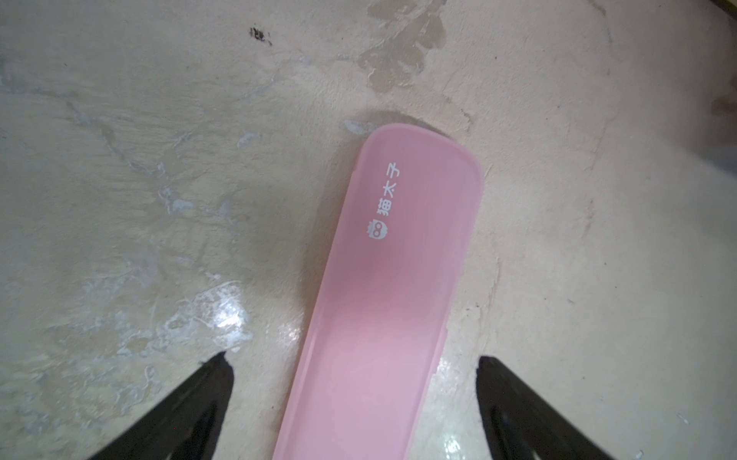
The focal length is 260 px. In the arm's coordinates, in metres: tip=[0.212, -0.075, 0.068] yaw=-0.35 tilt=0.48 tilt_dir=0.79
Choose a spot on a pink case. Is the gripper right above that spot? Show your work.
Pink case: pixel (377, 331)
Going straight down, the gripper lands at: (343, 325)
Offset right in the image ≈ 0.018 m
Offset up in the image ≈ -0.005 m
Image right, in the arm's axes = (cos(yaw), sin(yaw)) = (cos(-0.35), sin(-0.35)) = (0.939, -0.343)
Image up, in the arm's axes = (-sin(yaw), cos(yaw)) = (0.343, 0.939)
Move = offset right × image right + offset up × image up = 0.018 × (0.939, -0.343) + (-0.005) × (0.343, 0.939) = (0.015, -0.011) m
Target = tip + move = (0.212, -0.075) + (0.015, -0.011) = (0.227, -0.086) m
Distance to move = √(0.015² + (-0.011)²) = 0.019 m
Lined up (within 0.02 m)? 0.019 < 0.02, so yes
